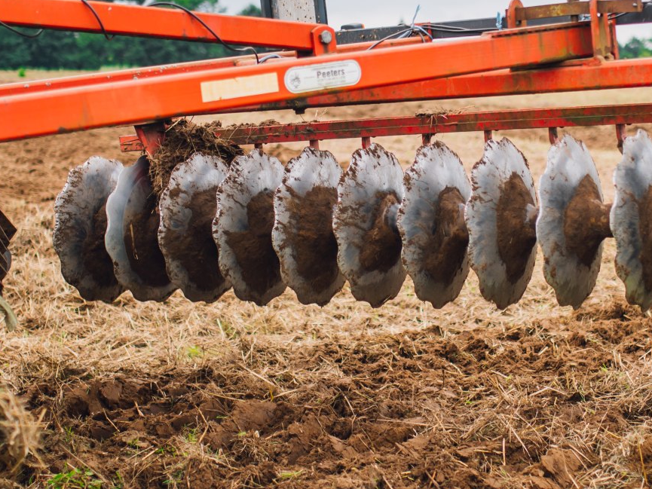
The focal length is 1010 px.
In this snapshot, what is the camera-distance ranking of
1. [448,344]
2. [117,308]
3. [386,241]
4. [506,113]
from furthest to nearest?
[117,308], [448,344], [386,241], [506,113]

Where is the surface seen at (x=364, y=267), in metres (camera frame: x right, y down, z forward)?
(0.17, 0.10, 4.34)

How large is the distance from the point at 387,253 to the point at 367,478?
1.09m

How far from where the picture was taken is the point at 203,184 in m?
4.59

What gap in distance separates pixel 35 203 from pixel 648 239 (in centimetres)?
680

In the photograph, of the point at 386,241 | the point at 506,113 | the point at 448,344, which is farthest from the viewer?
the point at 448,344

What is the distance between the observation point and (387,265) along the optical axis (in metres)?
4.40

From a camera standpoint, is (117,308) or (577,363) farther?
(117,308)

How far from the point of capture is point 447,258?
4.29 metres

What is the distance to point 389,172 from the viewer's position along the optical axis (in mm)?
4369

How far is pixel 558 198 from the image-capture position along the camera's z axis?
13.3 feet

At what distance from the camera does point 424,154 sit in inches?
168

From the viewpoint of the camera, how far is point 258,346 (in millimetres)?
5269

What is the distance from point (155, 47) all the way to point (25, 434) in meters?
36.4

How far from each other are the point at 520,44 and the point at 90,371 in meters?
2.54

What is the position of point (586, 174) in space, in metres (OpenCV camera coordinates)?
(1.09, -0.29, 4.15)

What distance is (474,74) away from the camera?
13.9ft

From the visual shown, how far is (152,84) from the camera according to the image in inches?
128

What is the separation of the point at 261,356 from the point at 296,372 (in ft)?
1.10

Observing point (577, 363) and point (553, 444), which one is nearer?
point (553, 444)

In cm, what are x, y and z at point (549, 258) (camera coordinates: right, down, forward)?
(91, 6, 404)

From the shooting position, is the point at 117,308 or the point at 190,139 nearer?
the point at 190,139

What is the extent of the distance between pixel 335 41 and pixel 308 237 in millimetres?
1022
